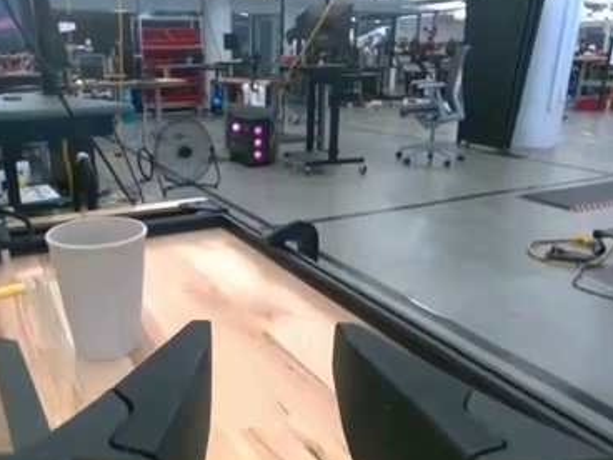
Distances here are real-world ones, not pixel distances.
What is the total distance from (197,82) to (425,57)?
2319mm

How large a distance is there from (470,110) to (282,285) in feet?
17.672

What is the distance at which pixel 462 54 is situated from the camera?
5.342 metres

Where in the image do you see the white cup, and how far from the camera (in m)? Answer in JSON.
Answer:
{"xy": [97, 287], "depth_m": 0.403}

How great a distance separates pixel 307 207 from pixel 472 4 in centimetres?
282.6

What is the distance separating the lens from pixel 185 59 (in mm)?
5107

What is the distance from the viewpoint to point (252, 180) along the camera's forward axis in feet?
14.961

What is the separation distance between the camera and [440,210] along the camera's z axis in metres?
3.924

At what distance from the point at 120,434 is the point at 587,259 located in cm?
343.2

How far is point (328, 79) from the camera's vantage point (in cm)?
449.8

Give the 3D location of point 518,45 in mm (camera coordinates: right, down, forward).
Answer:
(1836, -1619, 5150)

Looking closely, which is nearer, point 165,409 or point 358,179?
point 165,409

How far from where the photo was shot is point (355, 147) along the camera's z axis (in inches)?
228.81

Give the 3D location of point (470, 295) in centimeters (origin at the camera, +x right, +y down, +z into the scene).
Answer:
(74.3, 30.8, 263.3)

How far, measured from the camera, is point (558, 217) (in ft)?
12.743

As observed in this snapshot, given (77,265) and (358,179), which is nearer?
(77,265)

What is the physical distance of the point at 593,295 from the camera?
268.9cm

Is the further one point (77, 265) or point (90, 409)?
point (77, 265)
